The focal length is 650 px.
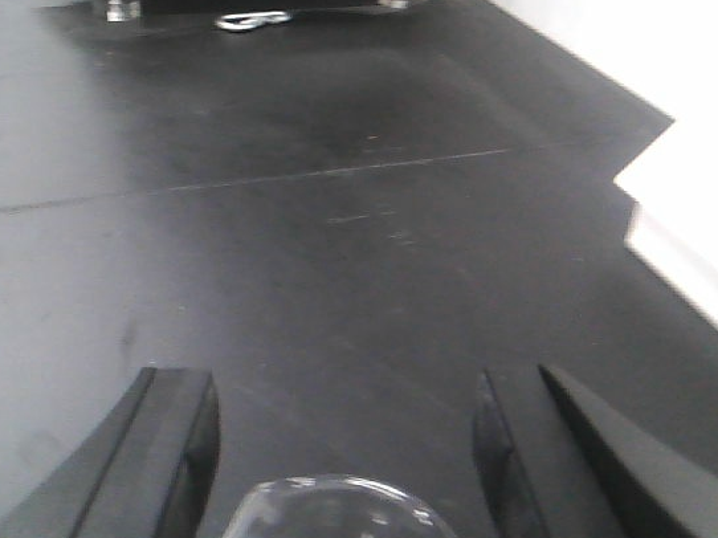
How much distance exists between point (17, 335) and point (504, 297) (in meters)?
0.307

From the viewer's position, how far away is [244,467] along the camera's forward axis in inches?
13.18

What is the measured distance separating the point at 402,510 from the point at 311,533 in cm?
3.1

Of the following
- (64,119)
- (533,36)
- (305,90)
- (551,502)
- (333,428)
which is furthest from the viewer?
(533,36)

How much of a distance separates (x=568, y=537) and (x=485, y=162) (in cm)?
53.4

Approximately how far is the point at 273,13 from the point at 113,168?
1.266 ft

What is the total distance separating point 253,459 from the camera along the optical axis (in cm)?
33.9

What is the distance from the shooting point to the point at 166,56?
0.696 m

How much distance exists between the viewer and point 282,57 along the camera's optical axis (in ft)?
2.370

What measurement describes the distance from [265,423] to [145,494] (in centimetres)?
27.8

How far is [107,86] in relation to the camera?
0.632m

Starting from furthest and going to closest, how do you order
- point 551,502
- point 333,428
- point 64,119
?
point 64,119
point 333,428
point 551,502

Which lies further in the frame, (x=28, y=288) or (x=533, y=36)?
(x=533, y=36)

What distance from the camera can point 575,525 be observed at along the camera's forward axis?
0.263ft

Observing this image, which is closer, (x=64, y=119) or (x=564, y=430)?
(x=564, y=430)

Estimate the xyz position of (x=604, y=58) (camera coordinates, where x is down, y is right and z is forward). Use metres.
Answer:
(-0.248, 0.289, 0.769)

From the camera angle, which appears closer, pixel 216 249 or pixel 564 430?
pixel 564 430

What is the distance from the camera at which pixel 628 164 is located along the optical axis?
24.02 inches

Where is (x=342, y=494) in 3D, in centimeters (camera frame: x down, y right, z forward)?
(7.8, -0.6, 22.9)

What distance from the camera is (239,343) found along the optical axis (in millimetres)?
394

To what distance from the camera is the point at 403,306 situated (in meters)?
0.435

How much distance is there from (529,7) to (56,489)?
914mm

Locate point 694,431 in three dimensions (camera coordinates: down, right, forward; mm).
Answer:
(92, 191, 383)
